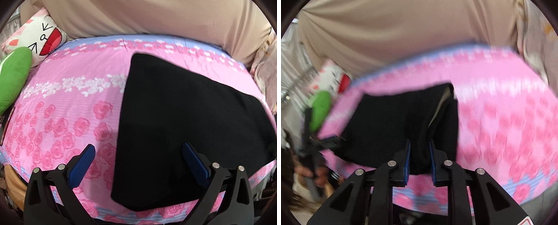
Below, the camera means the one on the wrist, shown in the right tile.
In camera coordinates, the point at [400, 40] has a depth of 42.8cm.
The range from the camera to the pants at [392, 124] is 22.9cm.
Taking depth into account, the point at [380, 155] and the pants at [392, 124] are 7.1cm apart.
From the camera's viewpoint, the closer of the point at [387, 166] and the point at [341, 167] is the point at [387, 166].
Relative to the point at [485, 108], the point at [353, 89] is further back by 47.5cm.
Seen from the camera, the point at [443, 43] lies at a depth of 44.9cm.
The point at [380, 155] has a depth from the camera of 19.6cm.
